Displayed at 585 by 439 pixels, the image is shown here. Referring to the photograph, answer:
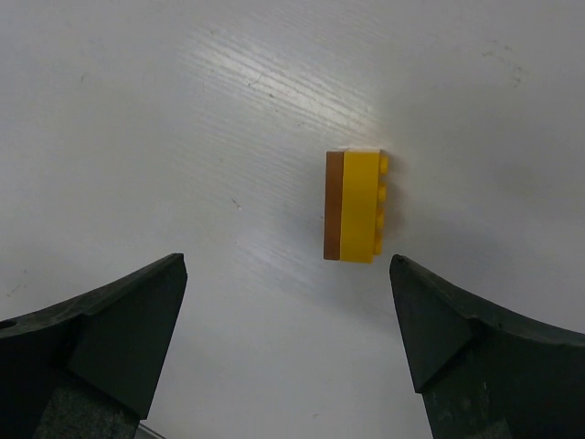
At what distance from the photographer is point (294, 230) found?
0.246m

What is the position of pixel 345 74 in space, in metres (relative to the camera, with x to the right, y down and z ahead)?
(0.027, -0.085, 0.214)

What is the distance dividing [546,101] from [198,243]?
0.777ft

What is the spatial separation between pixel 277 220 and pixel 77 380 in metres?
0.175

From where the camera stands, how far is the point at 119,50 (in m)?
0.243

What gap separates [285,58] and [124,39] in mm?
114

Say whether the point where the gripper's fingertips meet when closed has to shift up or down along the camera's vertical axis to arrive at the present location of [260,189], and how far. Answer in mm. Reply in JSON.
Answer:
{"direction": "up", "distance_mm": 38}

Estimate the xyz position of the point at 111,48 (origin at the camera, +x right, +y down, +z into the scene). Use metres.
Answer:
(-0.130, -0.116, 0.244)

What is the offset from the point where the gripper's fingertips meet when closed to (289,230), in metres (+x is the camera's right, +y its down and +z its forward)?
(-0.002, -0.009, 0.098)

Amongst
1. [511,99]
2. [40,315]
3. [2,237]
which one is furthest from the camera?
[2,237]

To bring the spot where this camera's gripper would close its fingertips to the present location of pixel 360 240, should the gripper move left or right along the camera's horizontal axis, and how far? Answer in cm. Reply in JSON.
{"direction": "right", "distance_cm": 4.0}

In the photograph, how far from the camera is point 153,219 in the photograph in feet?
0.887

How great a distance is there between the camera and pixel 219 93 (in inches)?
9.24

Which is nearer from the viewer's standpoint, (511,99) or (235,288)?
(511,99)

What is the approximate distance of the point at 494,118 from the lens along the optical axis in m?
0.202

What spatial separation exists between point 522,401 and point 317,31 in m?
0.209

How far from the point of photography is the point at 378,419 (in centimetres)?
26.8

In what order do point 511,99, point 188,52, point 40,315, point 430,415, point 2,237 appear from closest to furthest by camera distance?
point 40,315, point 430,415, point 511,99, point 188,52, point 2,237

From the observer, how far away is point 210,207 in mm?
256

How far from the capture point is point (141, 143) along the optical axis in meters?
0.257

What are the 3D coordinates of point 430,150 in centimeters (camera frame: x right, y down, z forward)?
(7.8, -4.0, 21.4)

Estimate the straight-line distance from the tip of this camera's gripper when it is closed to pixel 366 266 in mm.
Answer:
105

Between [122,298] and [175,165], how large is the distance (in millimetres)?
173

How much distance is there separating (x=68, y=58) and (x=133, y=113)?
0.063 meters

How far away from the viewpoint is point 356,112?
0.218 meters

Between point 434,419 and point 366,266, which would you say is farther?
point 366,266

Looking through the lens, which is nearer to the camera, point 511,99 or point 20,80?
point 511,99
